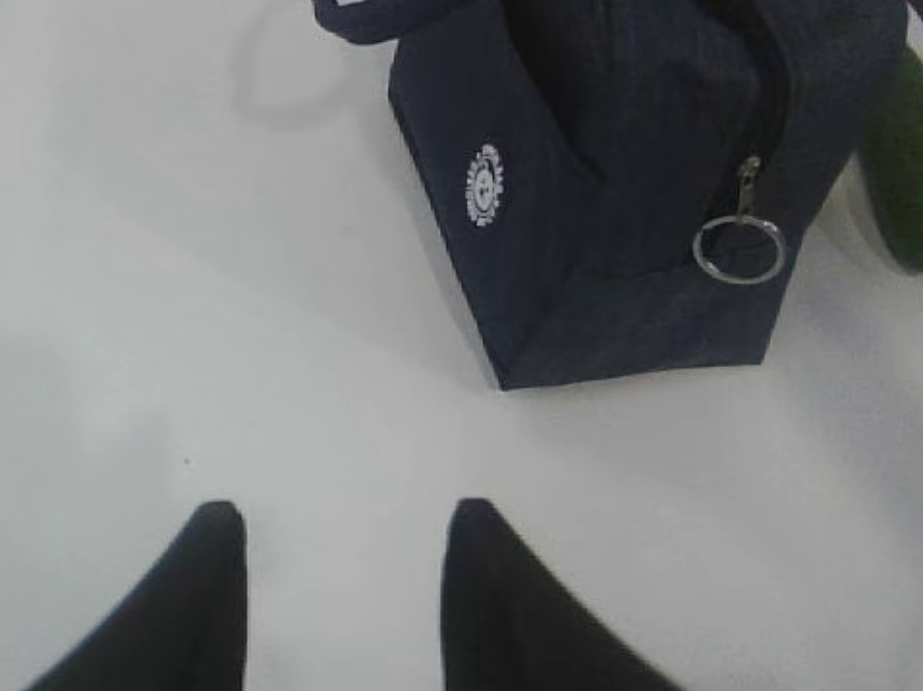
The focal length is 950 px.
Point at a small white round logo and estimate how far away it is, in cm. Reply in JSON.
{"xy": [483, 193], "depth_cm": 39.1}
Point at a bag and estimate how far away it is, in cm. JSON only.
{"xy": [642, 74], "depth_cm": 28.6}
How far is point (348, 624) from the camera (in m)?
0.34
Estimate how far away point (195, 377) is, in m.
0.40
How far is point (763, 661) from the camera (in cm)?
33.4
